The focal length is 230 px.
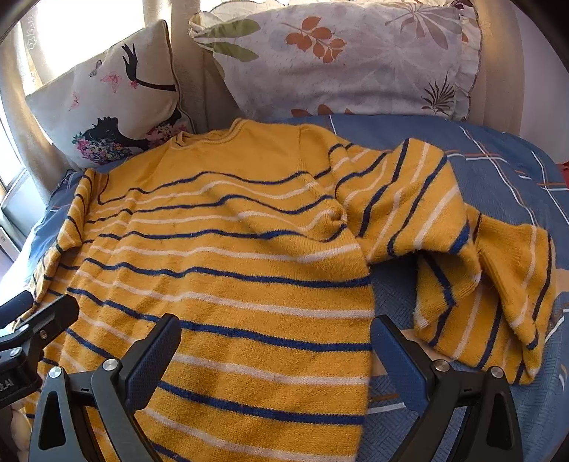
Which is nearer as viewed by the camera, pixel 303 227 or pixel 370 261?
pixel 370 261

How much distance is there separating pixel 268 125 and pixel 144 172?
0.198 metres

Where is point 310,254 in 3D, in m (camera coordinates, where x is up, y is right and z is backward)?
(-0.015, 0.016, -0.142)

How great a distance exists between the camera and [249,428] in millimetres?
80

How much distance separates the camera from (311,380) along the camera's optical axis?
0.096 metres

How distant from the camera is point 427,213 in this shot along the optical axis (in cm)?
11.4

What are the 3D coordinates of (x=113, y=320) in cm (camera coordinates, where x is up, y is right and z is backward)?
(-6.5, -12.8, -12.7)

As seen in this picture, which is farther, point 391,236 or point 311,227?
point 311,227

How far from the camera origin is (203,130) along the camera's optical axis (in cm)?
45.0

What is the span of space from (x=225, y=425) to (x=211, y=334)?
5.5 centimetres

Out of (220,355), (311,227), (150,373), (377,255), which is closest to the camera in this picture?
(150,373)

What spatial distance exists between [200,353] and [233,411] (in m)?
0.040

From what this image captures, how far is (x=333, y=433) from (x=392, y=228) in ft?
0.404

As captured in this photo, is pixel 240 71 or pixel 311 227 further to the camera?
pixel 240 71

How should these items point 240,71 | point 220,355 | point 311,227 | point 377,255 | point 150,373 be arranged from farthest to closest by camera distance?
point 240,71 > point 311,227 > point 377,255 > point 220,355 > point 150,373

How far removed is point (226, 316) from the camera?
5.09 inches

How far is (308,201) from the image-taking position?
0.181m

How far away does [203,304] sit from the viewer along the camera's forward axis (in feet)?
0.450

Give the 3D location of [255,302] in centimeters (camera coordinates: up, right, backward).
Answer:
(-4.4, -1.8, -13.5)

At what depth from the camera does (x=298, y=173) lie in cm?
21.1

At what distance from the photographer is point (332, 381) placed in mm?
94

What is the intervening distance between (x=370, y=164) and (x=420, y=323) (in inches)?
6.72

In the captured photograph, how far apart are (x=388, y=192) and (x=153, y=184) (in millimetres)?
284
